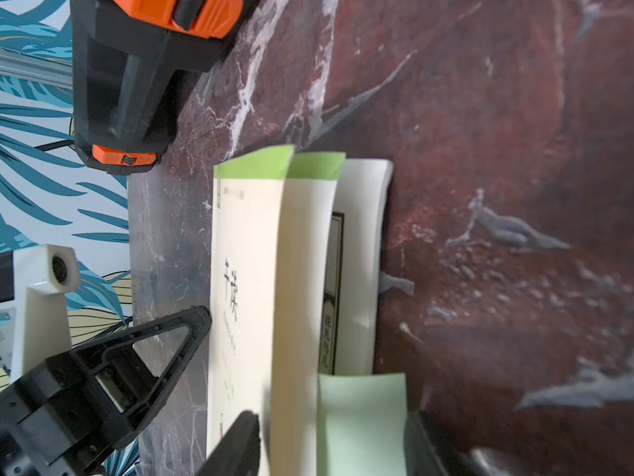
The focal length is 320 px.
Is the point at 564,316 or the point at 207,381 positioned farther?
the point at 207,381

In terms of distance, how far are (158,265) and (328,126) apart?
1.191 ft

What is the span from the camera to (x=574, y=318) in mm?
63

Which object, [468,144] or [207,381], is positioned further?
[207,381]

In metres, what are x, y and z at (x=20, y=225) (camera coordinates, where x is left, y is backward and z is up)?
(0.538, -0.605, 0.020)

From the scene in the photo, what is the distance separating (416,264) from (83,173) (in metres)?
0.775

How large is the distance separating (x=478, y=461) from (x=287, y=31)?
0.172 meters

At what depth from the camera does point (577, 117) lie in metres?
0.063

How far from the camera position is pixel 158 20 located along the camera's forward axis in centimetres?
16.6

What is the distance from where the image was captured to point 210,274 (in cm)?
25.2

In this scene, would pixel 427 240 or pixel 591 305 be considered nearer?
pixel 591 305

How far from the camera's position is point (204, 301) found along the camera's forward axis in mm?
265

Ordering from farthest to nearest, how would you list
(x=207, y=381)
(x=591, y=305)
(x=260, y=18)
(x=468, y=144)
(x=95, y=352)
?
(x=207, y=381), (x=95, y=352), (x=260, y=18), (x=468, y=144), (x=591, y=305)

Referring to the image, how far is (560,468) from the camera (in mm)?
65

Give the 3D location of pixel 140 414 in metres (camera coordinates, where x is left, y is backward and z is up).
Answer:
(0.113, -0.209, -0.107)

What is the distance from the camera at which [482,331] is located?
3.11 inches

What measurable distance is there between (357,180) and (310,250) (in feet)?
0.095

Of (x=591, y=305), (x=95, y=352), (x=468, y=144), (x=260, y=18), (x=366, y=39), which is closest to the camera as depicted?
(x=591, y=305)

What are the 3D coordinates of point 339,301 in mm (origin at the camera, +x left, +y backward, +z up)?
(-8, -114, -22)

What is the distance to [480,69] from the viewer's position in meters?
0.079

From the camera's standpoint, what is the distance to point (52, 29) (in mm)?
565

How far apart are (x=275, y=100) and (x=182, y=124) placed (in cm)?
18.1

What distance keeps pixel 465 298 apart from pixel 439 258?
12 millimetres
